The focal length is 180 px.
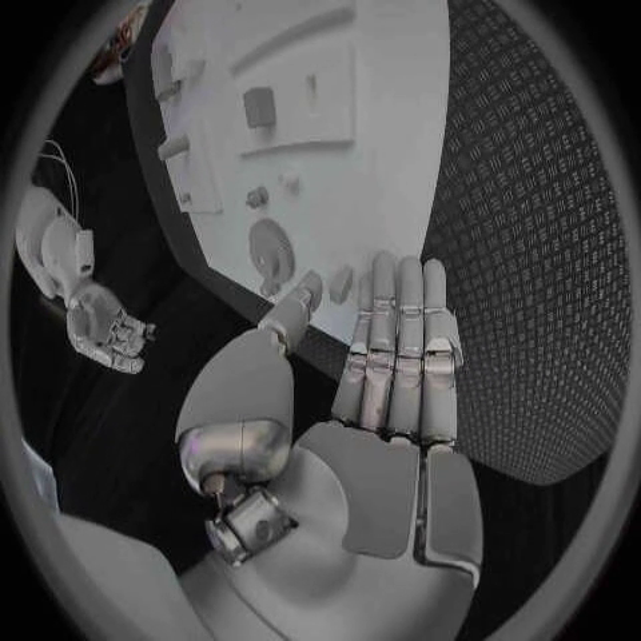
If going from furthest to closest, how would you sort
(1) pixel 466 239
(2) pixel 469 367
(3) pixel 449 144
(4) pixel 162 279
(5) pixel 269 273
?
1. (4) pixel 162 279
2. (5) pixel 269 273
3. (2) pixel 469 367
4. (1) pixel 466 239
5. (3) pixel 449 144

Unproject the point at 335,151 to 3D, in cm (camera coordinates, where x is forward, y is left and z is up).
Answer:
(9.8, -0.9, 8.8)

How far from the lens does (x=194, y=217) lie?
24.4 cm

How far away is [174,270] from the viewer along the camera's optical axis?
100.9cm

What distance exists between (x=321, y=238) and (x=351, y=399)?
0.104m

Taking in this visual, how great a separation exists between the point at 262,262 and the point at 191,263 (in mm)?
358

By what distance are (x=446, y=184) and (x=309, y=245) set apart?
115mm

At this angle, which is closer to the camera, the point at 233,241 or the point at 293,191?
the point at 293,191

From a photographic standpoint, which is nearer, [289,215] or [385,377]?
[385,377]

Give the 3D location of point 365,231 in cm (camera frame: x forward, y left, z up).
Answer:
(12.1, -3.0, 5.1)

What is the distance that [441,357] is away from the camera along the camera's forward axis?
0.080 meters

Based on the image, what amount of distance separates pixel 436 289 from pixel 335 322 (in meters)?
0.114

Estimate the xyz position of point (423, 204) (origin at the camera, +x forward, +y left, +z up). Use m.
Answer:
(0.088, -0.059, 0.055)

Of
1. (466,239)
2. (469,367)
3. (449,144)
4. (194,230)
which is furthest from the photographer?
(194,230)

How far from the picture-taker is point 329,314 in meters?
0.194

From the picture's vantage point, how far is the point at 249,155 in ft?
0.425

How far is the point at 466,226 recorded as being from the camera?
8.3 centimetres

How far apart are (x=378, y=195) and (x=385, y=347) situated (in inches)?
2.97

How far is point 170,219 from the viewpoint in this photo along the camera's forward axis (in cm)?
33.2

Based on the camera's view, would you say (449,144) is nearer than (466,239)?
Yes

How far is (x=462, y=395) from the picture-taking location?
151mm

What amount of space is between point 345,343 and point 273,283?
100 millimetres

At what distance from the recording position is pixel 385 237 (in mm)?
114
